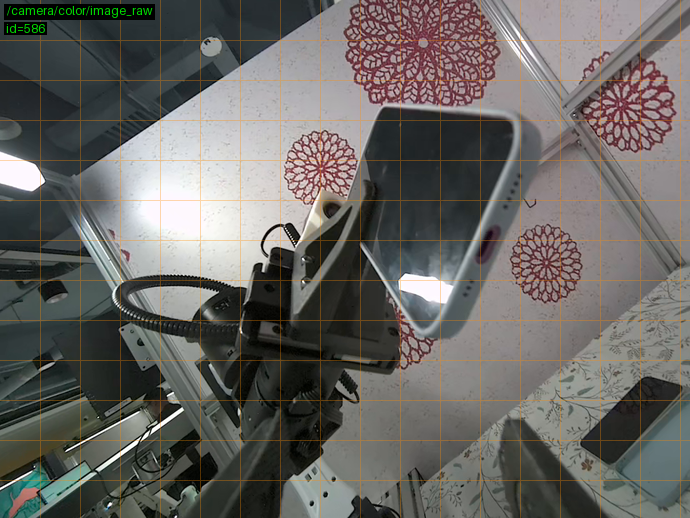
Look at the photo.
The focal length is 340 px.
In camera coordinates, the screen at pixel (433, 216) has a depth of 0.118 metres.
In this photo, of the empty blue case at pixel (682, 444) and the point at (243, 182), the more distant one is the point at (243, 182).
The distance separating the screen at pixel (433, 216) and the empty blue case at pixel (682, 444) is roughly 0.488 metres.
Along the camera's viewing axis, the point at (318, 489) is 0.432 metres out.
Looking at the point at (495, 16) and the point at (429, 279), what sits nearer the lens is the point at (429, 279).
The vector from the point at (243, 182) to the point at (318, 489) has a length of 0.597 metres.
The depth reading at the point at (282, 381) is 0.225 metres.
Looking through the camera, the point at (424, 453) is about 0.748 metres away.
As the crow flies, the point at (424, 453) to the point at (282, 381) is 0.652 metres.
